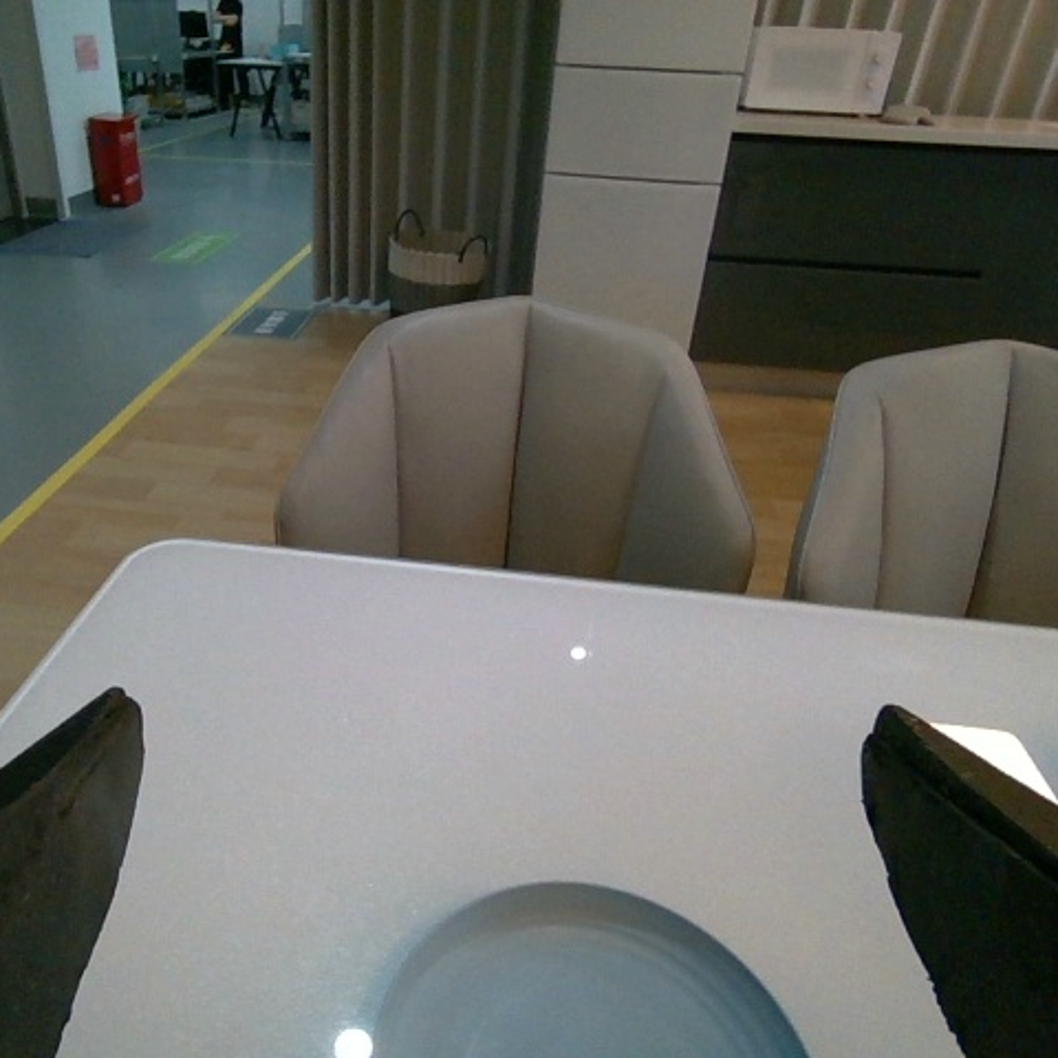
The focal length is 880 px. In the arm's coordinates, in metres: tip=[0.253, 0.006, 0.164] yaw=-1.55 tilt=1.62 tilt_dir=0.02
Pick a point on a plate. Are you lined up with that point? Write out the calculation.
Plate: at (554, 968)
Going straight down, the gripper lands: below the picture
Gap right in the picture ≈ 0.074 m
Gap up in the picture ≈ 0.219 m
Picture right, in the arm's axes = (cos(yaw), sin(yaw)) = (cos(-1.55), sin(-1.55)) = (0.021, -1.000)
Picture up, in the arm's axes = (-sin(yaw), cos(yaw)) = (1.000, 0.021)
Move = gap right · picture right + gap up · picture up = 0.074 · (0.021, -1.000) + 0.219 · (1.000, 0.021) = (0.221, -0.069) m
Goal = tip + move = (0.253, 0.006) + (0.221, -0.069) = (0.474, -0.063) m
Length of the move = √(0.221² + (-0.069)²) = 0.232 m
Lined up (within 0.02 m)? 0.232 ≥ 0.02, so no
